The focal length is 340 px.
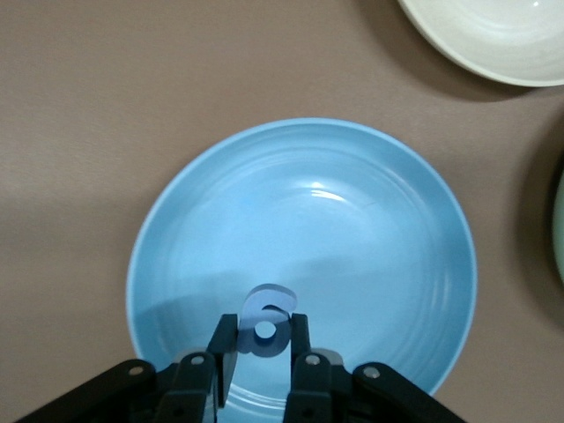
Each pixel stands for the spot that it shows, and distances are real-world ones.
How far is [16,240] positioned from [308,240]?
16.7 centimetres

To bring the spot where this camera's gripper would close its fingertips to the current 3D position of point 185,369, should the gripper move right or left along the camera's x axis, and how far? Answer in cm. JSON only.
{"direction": "left", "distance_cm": 2.2}

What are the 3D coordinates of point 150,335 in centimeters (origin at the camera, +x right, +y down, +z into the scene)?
(-7.4, 6.6, 18.6)

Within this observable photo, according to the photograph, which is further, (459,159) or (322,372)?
(459,159)

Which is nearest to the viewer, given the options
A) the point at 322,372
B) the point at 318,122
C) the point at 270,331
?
the point at 322,372

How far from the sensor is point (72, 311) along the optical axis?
0.201 meters

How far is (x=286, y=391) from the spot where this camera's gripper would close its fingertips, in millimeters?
71

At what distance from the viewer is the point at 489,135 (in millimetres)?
217

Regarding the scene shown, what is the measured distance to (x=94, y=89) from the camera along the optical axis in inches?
7.34

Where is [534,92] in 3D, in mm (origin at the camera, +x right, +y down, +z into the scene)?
(160, -78, 217)

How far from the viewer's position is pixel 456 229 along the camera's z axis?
19.6cm

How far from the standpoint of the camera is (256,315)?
14.5 cm

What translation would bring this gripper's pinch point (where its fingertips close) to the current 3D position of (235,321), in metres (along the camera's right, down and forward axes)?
(-0.012, -0.014, -0.010)

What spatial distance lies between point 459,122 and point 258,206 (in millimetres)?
137

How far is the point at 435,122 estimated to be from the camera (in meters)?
0.212

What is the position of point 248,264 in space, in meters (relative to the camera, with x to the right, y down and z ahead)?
(-0.021, 0.030, 0.204)

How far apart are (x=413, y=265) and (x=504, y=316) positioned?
0.085 meters

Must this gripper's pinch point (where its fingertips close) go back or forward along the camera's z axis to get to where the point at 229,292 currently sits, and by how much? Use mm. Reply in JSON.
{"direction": "forward", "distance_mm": 41}

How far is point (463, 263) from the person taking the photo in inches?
7.82

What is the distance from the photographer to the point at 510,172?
0.222 meters

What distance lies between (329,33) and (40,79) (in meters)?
0.162

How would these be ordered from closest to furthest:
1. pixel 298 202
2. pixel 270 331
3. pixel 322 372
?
pixel 322 372, pixel 270 331, pixel 298 202

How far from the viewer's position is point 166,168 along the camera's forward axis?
19.6 centimetres

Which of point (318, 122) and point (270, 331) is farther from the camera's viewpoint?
point (318, 122)

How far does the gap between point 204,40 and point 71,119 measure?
8.6cm

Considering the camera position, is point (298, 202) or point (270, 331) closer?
point (270, 331)

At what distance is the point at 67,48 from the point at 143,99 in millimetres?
46
